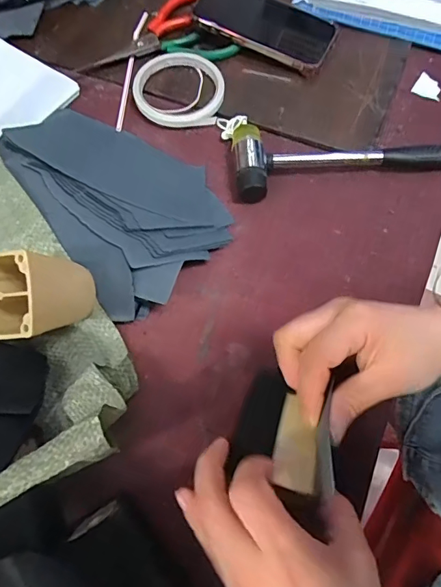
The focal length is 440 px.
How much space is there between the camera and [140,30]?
480 mm

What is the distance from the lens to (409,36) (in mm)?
478

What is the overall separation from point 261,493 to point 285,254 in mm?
218

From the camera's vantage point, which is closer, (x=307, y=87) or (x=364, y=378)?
(x=364, y=378)

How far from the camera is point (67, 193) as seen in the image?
0.372m

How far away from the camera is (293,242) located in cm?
39.2

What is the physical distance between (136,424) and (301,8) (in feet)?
1.539

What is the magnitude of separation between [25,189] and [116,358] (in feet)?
0.532

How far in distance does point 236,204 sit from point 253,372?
0.514 feet

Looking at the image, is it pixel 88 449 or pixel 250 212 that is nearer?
pixel 88 449

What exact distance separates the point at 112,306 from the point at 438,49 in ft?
1.435

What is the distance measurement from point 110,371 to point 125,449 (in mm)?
58

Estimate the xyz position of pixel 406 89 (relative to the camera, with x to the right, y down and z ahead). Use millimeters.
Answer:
(191, -210, 456)

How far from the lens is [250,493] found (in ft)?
0.713

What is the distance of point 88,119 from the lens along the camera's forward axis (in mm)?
438

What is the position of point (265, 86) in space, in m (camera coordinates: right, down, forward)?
(0.047, -0.217, 0.464)

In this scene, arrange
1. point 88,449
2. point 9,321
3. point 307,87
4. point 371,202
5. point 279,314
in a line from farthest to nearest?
point 307,87 → point 371,202 → point 279,314 → point 9,321 → point 88,449

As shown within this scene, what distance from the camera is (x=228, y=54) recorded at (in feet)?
1.534

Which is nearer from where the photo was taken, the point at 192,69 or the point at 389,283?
the point at 389,283

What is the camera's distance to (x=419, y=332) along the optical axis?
272mm

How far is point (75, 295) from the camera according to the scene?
0.328 metres

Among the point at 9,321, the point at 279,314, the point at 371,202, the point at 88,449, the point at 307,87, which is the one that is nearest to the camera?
the point at 88,449

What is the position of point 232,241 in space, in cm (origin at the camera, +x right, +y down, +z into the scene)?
(1.1, -4.5, 38.9)
